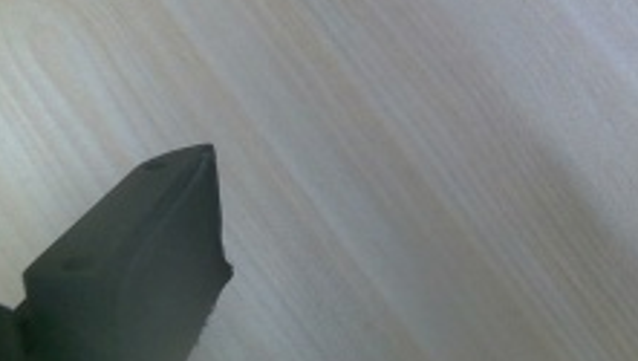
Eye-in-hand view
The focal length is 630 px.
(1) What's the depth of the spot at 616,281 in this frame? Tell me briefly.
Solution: Estimated at 0.157m.
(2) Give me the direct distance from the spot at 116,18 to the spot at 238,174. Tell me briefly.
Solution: About 0.057m.
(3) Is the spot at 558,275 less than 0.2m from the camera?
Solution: Yes.
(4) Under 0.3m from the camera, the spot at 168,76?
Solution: Yes.
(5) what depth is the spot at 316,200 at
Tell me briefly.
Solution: Looks like 0.175m.
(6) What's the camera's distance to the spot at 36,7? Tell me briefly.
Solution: Maybe 0.189m.
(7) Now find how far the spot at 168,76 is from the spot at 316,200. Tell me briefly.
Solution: Somewhere around 0.055m.
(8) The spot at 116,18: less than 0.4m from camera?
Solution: Yes.
